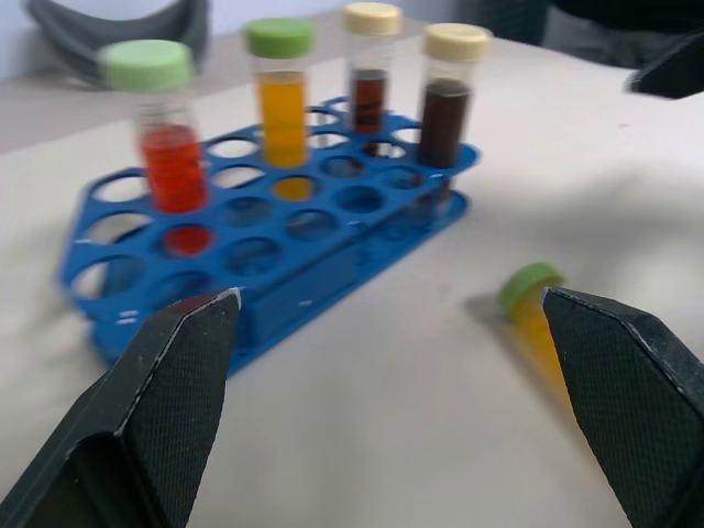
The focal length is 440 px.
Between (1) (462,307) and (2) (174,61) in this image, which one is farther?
(1) (462,307)

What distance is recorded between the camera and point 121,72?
17.7 centimetres

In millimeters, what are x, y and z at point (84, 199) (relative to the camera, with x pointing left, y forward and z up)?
(141, 232, 35)

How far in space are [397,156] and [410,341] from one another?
4.76 inches

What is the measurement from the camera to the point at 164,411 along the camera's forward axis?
0.064 m

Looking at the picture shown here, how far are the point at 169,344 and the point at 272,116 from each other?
201 mm

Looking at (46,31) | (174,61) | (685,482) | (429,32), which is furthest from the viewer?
(46,31)

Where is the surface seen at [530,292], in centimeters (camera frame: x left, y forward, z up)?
(-8.9, 21.5, -1.4)

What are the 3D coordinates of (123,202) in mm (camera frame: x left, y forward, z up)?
(119, 231, 33)

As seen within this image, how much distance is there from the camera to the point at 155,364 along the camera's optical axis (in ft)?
0.208

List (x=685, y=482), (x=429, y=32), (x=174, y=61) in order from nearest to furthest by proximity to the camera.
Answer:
1. (x=685, y=482)
2. (x=174, y=61)
3. (x=429, y=32)

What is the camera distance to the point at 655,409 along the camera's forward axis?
0.065m

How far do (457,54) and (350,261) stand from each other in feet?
0.391

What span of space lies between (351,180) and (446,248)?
7.6cm

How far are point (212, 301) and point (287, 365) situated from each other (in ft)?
0.430

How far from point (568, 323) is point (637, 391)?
0.024 meters

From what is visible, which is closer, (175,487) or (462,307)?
(175,487)

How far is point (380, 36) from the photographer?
25.7 cm

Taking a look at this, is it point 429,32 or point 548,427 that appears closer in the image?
point 548,427

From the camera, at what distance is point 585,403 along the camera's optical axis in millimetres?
84

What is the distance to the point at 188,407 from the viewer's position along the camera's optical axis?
0.072 metres

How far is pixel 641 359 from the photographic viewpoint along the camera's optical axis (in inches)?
2.67

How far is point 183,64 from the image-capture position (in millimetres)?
188
